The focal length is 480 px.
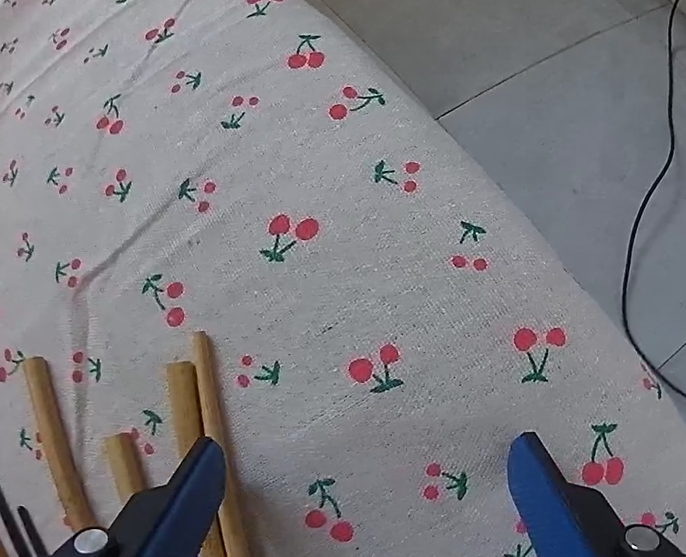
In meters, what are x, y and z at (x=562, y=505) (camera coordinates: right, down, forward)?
(0.042, 0.043, 0.077)

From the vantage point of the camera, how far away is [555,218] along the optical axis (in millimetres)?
385

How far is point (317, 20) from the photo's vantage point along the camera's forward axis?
0.519 feet

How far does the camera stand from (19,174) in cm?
16.2

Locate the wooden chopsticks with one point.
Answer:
[228,513]

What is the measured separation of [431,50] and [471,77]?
51 mm

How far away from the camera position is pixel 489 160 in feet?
1.33

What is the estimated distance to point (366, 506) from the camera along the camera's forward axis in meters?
0.12

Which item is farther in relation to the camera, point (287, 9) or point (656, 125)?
point (656, 125)

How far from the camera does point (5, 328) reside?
14.7cm

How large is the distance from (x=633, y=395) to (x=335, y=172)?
0.345 feet

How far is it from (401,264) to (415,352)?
0.94 inches

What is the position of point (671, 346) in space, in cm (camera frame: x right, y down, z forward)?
(28.6, 5.3, 34.3)

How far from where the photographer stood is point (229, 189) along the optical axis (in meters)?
0.14

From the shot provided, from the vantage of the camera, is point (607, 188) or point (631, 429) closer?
point (631, 429)

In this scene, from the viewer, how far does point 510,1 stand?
0.45 meters

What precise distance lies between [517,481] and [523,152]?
14.28 inches

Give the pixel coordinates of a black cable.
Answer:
[642,209]
